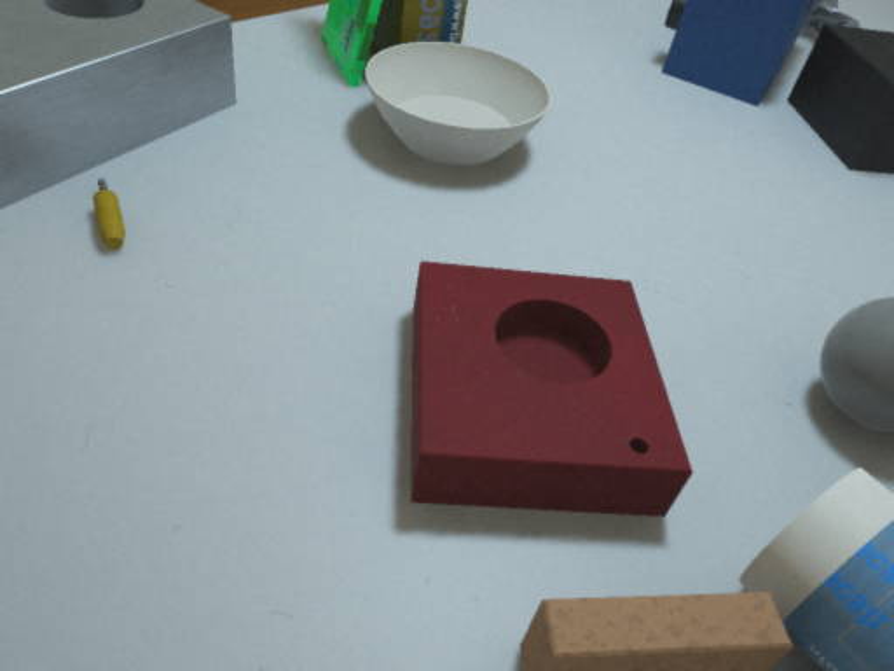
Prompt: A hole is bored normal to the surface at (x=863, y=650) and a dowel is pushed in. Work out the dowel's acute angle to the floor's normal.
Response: 75 degrees

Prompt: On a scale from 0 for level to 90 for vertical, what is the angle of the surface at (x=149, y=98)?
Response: 90 degrees

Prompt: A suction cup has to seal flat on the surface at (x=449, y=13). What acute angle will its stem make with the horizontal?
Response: 0 degrees

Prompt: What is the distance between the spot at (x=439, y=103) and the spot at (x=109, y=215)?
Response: 192 mm

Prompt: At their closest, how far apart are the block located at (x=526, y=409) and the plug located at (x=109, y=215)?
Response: 118 mm

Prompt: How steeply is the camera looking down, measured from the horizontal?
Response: 43 degrees

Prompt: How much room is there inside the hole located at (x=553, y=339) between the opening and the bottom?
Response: 15 mm

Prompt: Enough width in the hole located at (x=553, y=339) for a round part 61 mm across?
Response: No

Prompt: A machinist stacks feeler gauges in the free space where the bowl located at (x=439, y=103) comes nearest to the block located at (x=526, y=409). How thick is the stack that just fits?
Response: 94 mm

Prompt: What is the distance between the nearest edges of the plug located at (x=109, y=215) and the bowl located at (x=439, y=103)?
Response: 128 mm

